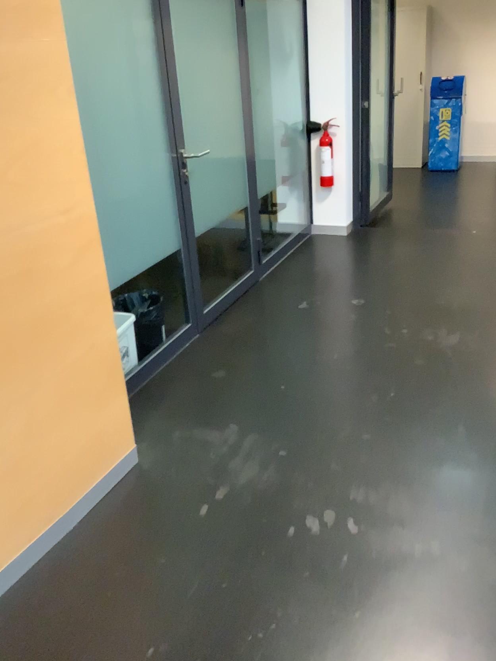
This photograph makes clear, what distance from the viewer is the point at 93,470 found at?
233 cm

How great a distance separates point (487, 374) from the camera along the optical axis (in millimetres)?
2982

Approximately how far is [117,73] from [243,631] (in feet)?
7.46

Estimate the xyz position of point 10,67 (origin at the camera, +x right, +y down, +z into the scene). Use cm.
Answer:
(-65, -72, 173)

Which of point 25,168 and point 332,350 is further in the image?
point 332,350

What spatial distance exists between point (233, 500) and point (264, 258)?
2.55 meters

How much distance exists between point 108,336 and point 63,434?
0.39 meters

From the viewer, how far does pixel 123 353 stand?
3163 millimetres

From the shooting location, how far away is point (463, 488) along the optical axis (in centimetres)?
226

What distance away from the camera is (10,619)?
1.84m

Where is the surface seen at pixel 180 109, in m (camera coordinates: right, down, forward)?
(-0.35, -1.13, 3.24)

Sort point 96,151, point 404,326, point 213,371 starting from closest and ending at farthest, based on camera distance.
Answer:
point 96,151, point 213,371, point 404,326

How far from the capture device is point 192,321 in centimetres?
355

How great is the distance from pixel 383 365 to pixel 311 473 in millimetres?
920

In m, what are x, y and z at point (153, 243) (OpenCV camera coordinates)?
(-0.47, -0.43, 3.18)

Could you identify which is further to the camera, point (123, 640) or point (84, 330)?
point (84, 330)

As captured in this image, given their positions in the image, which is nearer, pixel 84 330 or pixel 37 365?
pixel 37 365

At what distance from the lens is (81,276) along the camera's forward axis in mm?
2137

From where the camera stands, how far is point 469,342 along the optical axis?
3.31m

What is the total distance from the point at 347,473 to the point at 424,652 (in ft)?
2.62

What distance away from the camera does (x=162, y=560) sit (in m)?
2.03

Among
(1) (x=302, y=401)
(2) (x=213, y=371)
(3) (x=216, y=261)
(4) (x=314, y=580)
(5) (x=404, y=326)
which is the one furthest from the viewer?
(3) (x=216, y=261)

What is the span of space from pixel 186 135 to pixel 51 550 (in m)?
2.14
